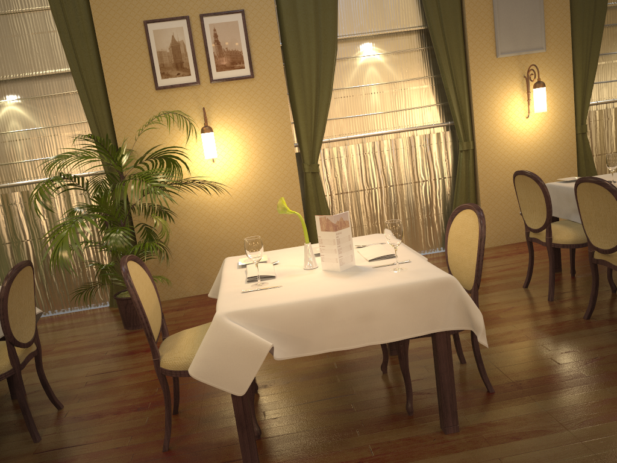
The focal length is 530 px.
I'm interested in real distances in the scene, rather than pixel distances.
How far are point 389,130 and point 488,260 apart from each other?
1.63 metres

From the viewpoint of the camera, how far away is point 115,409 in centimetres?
312

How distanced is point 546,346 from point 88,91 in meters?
4.35

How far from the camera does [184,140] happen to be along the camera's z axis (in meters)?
5.09

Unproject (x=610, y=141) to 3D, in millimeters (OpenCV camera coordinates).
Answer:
(3273, -978, 5799)

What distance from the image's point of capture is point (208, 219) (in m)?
5.24

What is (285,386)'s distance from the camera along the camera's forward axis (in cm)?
312

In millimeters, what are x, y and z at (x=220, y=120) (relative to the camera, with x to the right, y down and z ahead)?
(-836, -1060, 5097)

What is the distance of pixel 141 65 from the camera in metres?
4.93

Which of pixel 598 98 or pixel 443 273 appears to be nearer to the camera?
pixel 443 273

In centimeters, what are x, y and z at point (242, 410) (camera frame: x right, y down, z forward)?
(-28, 77, 230)

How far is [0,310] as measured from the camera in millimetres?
2720

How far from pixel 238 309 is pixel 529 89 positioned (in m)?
4.36

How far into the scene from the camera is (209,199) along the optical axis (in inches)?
205

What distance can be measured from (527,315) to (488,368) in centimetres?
86

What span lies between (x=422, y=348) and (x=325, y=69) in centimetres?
297

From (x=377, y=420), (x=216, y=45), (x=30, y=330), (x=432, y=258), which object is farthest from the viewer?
(x=432, y=258)

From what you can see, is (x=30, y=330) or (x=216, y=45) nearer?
(x=30, y=330)

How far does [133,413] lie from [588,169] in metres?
5.05

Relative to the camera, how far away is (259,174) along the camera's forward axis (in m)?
5.22

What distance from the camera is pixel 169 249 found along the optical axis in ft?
17.2

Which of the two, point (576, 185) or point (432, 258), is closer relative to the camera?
point (576, 185)

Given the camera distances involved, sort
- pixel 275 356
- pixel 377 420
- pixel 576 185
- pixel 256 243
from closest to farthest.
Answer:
1. pixel 275 356
2. pixel 256 243
3. pixel 377 420
4. pixel 576 185
